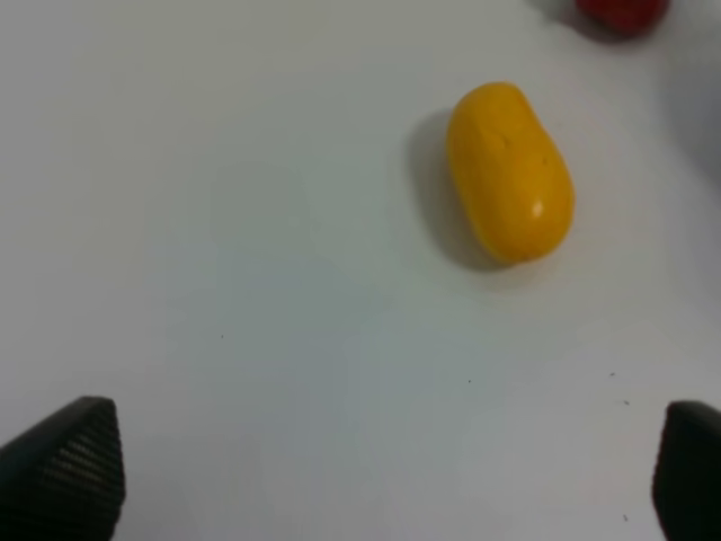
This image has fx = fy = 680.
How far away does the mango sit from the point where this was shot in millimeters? 359
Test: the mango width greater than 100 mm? no
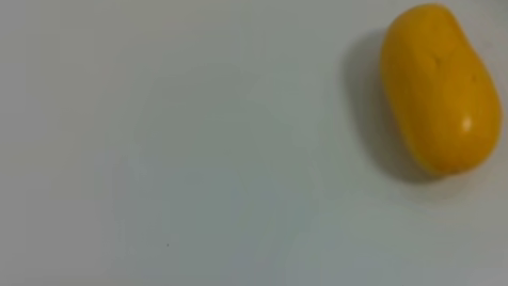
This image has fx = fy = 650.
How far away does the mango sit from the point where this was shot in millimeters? 359
